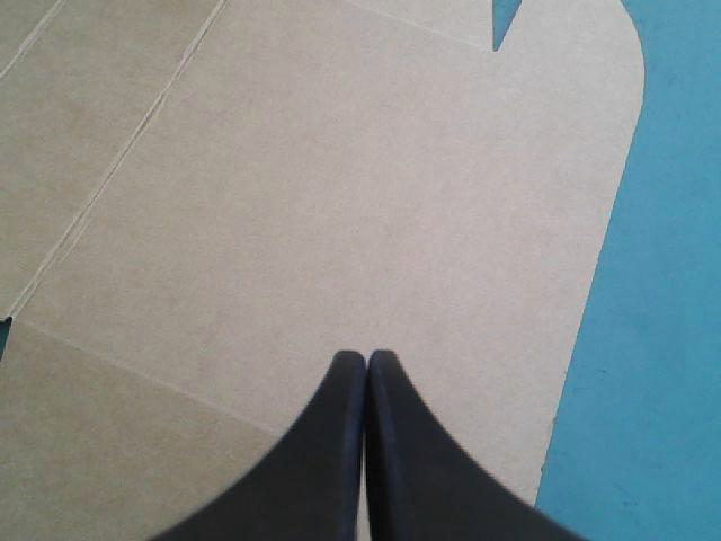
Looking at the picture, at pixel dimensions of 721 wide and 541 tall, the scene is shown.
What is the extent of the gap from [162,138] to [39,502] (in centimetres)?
20.3

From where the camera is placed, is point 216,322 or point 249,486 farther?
point 216,322

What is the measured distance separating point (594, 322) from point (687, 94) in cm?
17.7

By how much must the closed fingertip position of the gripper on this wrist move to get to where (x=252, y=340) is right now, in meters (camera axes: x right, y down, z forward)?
(-0.058, 0.019, 0.174)

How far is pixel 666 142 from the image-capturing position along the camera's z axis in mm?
355

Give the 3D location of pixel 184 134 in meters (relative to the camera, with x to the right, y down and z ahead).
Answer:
(-0.107, -0.067, 0.341)

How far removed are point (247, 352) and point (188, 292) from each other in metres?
0.047

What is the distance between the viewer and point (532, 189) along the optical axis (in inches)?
13.34

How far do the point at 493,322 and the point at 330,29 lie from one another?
0.727 feet

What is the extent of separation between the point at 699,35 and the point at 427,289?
0.271 metres

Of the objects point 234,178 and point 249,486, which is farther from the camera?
point 234,178

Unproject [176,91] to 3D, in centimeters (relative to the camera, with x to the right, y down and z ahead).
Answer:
(-11.5, -9.6, 35.2)

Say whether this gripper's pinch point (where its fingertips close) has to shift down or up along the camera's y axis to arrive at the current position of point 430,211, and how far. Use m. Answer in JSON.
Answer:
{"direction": "up", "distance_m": 0.052}

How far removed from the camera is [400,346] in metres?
0.299

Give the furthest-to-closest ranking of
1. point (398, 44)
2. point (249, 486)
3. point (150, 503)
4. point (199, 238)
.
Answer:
point (398, 44) > point (199, 238) > point (150, 503) > point (249, 486)

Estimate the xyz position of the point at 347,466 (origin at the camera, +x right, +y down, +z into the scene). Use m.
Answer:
(-0.002, 0.030, 0.077)

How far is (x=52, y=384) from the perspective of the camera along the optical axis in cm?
28.3

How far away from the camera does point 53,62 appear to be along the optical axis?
35.4 centimetres

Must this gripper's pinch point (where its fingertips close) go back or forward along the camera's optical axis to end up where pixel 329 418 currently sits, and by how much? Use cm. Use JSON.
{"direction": "back", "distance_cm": 3.3}

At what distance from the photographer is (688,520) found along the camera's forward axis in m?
0.275

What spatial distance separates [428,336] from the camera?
0.302m

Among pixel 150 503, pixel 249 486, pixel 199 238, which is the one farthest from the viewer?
pixel 199 238

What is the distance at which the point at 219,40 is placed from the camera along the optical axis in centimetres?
36.8

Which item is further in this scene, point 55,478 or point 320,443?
point 55,478

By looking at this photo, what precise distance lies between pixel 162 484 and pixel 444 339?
6.19 inches

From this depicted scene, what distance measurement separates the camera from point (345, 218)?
1.068 feet

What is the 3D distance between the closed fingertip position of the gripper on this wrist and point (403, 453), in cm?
4.3
